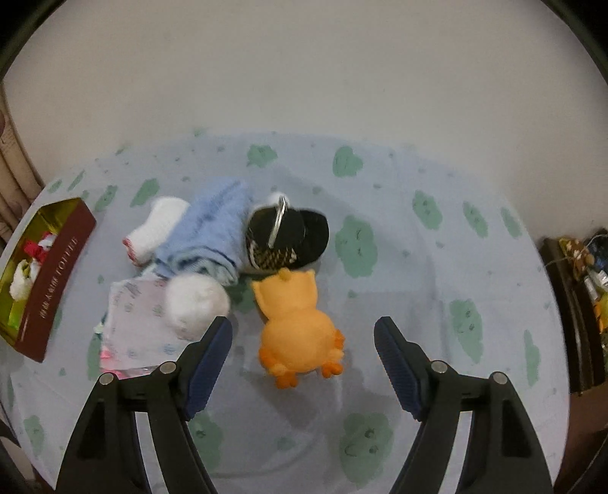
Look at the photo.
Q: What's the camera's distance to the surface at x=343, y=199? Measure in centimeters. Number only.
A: 27.0
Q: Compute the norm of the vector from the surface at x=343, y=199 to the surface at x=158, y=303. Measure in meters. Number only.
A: 0.223
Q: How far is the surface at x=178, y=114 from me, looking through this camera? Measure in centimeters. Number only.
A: 32.6
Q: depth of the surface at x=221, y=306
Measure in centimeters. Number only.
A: 13.1
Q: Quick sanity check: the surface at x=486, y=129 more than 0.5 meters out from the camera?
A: No.
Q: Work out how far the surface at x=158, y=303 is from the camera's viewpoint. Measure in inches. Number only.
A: 5.6
